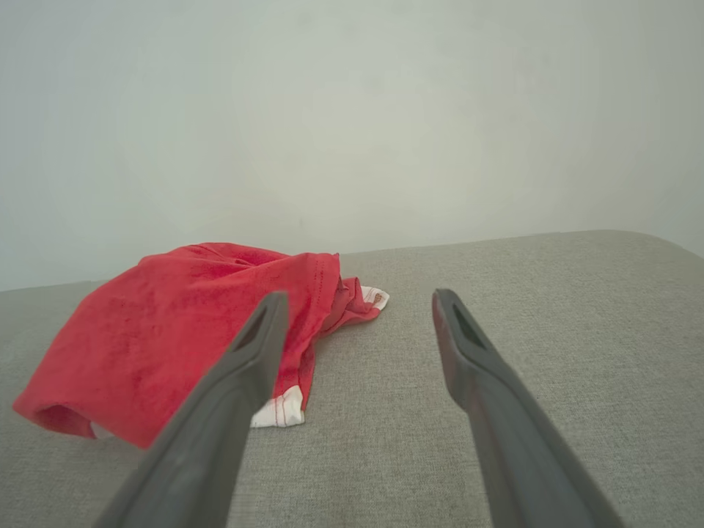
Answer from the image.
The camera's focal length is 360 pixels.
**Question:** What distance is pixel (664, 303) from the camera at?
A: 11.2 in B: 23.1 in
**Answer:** A

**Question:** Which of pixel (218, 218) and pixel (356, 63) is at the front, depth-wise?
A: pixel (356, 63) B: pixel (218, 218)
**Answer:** A

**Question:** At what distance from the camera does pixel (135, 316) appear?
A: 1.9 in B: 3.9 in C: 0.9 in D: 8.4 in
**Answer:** D

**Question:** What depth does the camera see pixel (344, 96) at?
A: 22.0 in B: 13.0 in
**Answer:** A

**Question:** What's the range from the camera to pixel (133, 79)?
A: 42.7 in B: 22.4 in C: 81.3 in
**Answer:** B

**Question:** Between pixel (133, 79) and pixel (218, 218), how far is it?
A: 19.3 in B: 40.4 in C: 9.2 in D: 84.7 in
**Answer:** C

